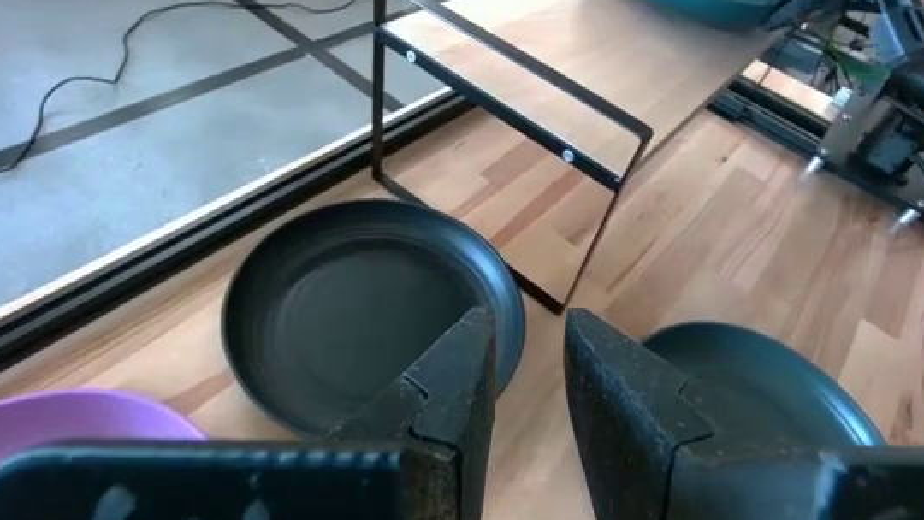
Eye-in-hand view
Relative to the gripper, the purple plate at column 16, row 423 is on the left.
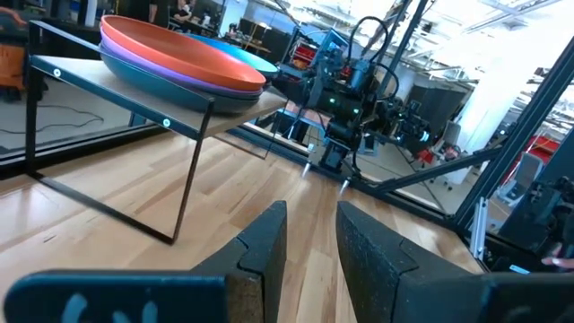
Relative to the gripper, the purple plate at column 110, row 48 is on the left.
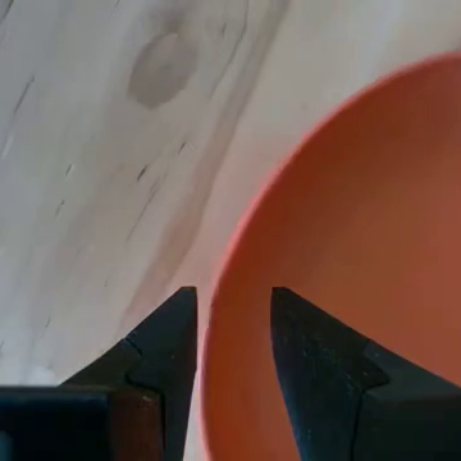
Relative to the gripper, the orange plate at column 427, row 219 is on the right.
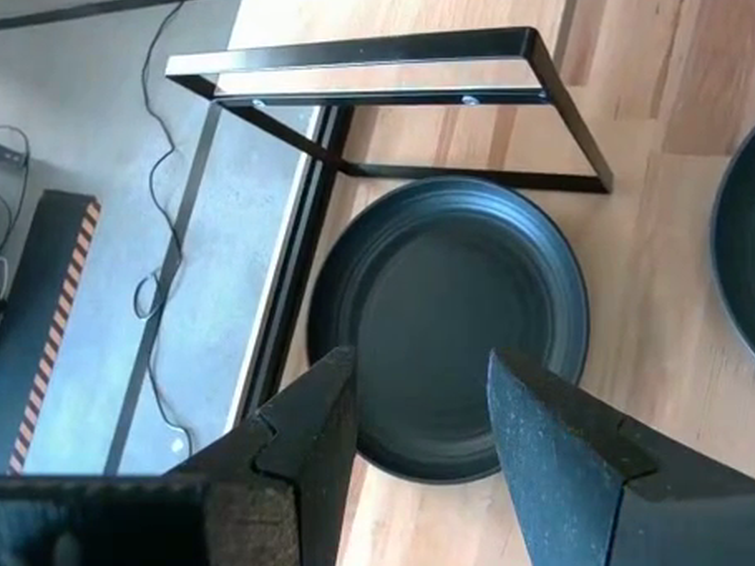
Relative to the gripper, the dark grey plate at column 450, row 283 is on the right.
